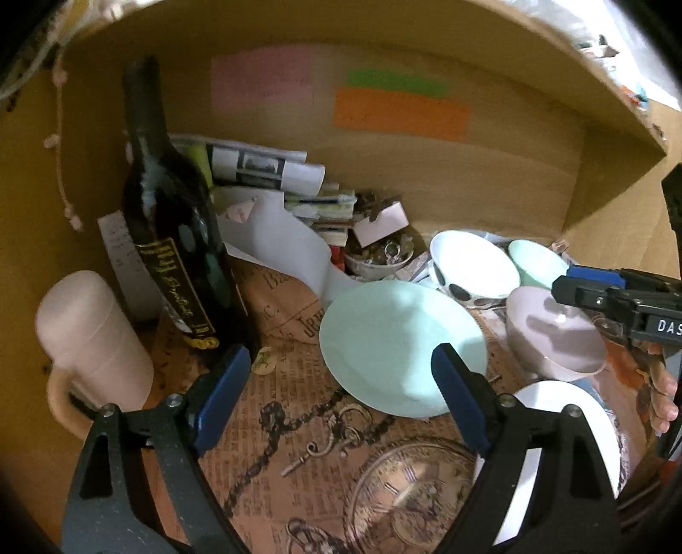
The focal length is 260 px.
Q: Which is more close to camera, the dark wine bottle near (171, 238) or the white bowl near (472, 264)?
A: dark wine bottle
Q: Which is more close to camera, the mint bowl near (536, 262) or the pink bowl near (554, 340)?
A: pink bowl
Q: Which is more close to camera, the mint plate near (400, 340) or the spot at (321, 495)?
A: spot at (321, 495)
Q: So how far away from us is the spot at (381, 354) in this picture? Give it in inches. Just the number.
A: 10.4
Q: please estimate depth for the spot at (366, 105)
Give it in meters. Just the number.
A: 0.303
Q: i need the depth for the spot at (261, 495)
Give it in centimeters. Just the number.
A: 14.1
